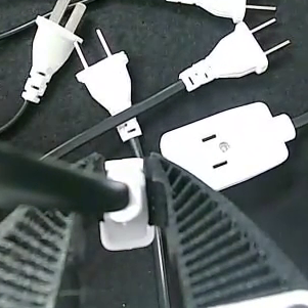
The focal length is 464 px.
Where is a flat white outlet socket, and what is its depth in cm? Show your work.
Location: (229, 140)
Edges: (218, 114), (242, 181)
Span in pixels = √((242 - 218)² + (181 - 114)²) = 71 px
True span ≈ 3.0 cm
Depth = focal length · true span / span in pixels = 464 · 3.0 / 71 = 19.6 cm
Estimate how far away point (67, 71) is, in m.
0.228
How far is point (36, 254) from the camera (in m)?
0.092
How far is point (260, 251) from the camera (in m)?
0.094
